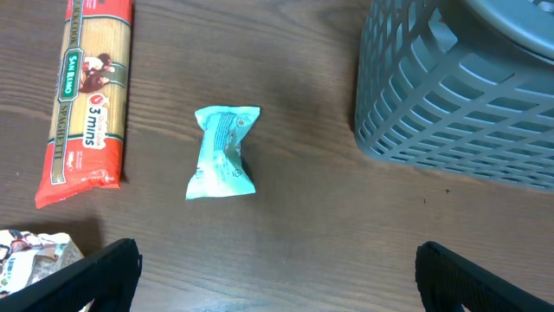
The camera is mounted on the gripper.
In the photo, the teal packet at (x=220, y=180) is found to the left of the gripper.
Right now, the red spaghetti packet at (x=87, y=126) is 34.0 cm from the gripper tips.
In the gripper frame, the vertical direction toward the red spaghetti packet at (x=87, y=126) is down.
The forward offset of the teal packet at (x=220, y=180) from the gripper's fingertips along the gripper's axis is 20.7 cm.
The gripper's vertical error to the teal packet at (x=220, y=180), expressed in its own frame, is 9.5 cm down.
